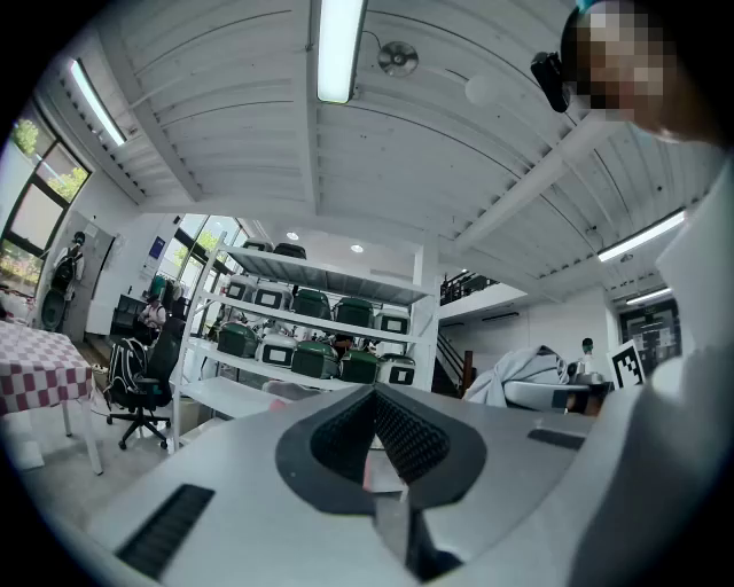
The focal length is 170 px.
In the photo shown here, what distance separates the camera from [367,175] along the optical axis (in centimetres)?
151.1

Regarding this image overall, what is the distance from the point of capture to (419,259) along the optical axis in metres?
2.030

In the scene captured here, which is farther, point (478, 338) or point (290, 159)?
point (478, 338)

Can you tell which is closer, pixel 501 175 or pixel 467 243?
pixel 501 175

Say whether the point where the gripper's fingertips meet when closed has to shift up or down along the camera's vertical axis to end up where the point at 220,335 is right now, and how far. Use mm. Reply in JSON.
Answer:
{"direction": "down", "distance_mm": 264}

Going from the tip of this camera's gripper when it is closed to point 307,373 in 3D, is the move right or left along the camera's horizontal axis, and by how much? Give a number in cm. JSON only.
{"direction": "left", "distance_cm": 43.5}

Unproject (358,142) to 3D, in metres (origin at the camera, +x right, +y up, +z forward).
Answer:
(-0.085, 1.291, 1.186)

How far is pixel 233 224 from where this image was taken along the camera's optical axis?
16.209ft

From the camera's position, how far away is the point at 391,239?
79.95 inches

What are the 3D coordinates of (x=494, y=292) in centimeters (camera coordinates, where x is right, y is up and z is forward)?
(295.9, 3.8, 352.6)

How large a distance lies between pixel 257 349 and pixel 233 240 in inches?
240.85

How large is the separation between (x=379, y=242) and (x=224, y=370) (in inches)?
139.09

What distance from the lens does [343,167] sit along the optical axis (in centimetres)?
145.2

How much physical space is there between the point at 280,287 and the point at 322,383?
823 millimetres

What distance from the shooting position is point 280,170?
1.518 meters

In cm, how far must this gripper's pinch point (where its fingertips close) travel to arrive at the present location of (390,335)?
113.6

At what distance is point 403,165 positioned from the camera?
1337 millimetres

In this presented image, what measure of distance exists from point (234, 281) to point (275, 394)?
1152 millimetres

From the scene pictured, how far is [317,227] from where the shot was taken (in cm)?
201.1

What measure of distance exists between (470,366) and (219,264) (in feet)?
27.253

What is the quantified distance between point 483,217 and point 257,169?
2.563 meters

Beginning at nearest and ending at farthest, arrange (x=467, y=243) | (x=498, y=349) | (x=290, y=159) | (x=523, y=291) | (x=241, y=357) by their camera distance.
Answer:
(x=241, y=357), (x=290, y=159), (x=467, y=243), (x=523, y=291), (x=498, y=349)

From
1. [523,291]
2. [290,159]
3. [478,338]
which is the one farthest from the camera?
[478,338]

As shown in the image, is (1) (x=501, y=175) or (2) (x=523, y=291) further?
(2) (x=523, y=291)

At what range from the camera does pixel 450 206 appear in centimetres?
166.1

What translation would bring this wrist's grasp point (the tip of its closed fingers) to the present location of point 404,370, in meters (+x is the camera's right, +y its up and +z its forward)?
(0.279, -0.560, 1.193)

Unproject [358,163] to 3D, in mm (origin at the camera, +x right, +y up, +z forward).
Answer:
(-94, 1227, 1384)
